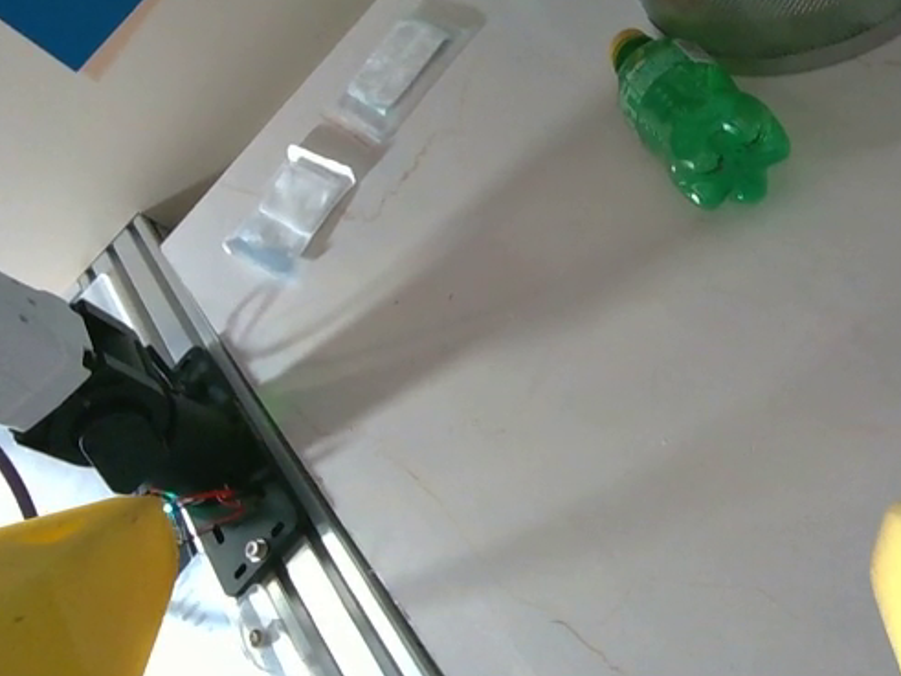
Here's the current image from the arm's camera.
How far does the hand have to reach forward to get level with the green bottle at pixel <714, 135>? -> 0.290 m
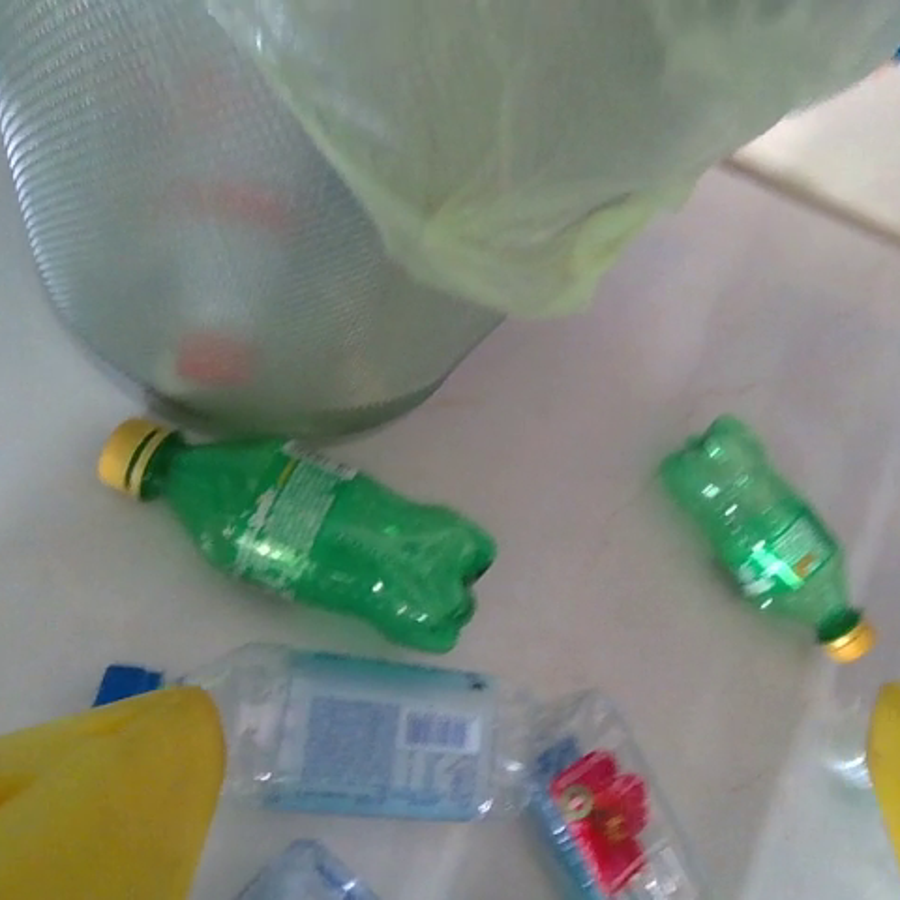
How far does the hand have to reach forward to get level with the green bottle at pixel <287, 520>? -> 0.173 m
